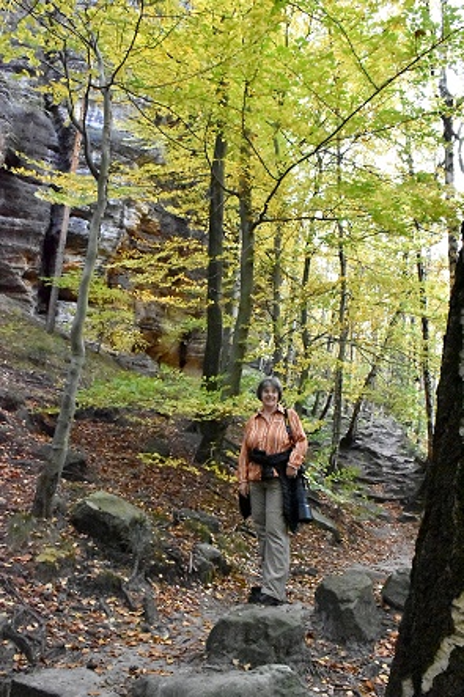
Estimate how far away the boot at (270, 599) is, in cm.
379.0
